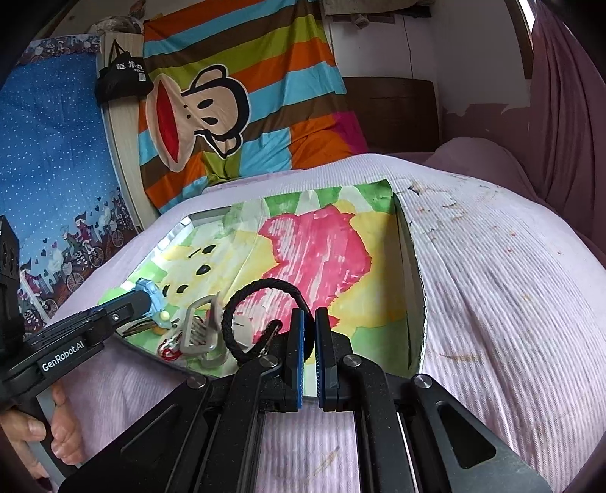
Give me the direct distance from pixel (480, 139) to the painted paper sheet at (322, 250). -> Approximately 1033mm.
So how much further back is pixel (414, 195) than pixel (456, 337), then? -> 157mm, approximately.
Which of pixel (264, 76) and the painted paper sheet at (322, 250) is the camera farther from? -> Pixel (264, 76) is further away.
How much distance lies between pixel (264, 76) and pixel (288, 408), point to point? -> Best guess: 1544mm.
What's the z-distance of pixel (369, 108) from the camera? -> Estimated at 1223mm.
